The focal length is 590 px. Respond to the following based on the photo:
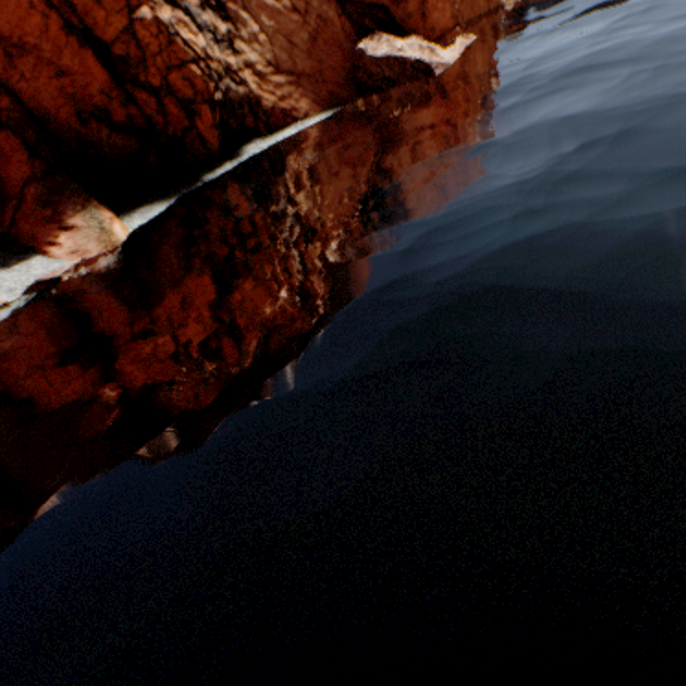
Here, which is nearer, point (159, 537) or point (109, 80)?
point (159, 537)

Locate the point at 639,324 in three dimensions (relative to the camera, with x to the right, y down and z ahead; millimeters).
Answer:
(5976, -295, 11682)

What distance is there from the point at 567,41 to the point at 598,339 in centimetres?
2947

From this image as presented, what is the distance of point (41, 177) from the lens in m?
32.6

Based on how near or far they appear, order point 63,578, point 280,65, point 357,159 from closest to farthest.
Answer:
1. point 63,578
2. point 357,159
3. point 280,65

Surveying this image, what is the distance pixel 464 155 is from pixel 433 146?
2.77 metres

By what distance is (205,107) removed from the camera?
3643 cm

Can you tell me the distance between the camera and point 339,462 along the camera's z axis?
11.1 metres

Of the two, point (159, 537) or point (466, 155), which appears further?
point (466, 155)

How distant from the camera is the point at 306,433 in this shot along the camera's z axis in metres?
12.3

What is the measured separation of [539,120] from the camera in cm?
2485

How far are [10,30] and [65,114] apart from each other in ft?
13.4

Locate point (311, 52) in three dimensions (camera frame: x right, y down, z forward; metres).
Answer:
(-1.79, -18.07, 41.25)

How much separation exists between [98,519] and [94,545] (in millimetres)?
763

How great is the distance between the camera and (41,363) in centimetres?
2053

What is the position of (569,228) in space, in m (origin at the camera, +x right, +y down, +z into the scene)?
(6.11, -2.91, 16.09)

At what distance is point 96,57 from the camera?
3460 cm

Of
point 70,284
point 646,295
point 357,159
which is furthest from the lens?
point 357,159

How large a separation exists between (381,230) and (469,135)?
28.7 ft

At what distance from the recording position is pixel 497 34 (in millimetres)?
44302

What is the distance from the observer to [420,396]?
12.1 m

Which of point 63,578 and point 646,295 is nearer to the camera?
point 63,578

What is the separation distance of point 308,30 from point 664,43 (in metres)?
22.1
